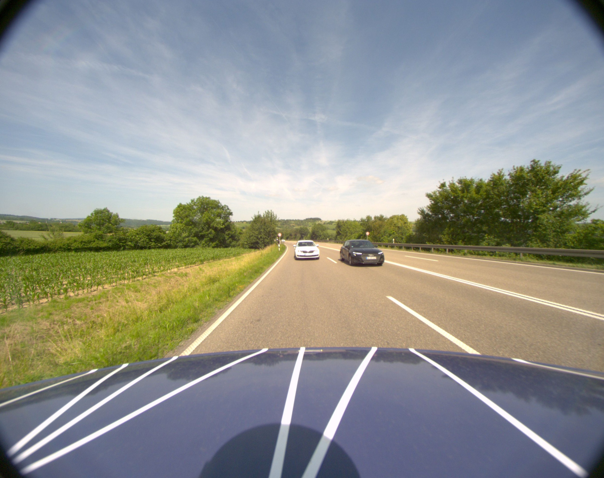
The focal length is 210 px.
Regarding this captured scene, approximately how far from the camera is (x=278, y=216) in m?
55.5

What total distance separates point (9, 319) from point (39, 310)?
2.63 ft

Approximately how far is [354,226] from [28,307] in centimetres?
5692

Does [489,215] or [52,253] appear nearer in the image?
[489,215]

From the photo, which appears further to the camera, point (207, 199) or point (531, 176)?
point (207, 199)

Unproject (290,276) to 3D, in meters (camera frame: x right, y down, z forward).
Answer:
(-0.54, 1.55, 9.39)

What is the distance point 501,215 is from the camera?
1883 centimetres

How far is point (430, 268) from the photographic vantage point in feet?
35.0

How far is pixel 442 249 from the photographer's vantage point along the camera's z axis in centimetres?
2160

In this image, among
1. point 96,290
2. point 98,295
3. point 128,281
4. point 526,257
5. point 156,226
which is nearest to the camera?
point 98,295

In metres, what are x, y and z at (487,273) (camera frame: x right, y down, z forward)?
(7.98, 1.40, 9.17)

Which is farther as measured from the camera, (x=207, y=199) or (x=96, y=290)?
(x=207, y=199)

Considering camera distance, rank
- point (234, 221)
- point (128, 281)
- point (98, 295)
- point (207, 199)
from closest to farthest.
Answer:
point (98, 295)
point (128, 281)
point (207, 199)
point (234, 221)

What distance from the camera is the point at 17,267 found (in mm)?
13718

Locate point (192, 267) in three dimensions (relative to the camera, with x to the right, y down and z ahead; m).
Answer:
(-9.66, 2.27, 18.47)

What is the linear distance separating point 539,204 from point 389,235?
23.3 meters

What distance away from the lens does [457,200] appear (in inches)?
870

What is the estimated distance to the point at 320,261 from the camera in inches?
597

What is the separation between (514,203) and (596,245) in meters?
6.42

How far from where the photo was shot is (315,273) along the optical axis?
10260mm

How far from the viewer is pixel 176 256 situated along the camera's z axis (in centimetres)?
2248

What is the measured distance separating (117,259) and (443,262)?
85.3 feet

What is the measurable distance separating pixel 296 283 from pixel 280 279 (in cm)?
132
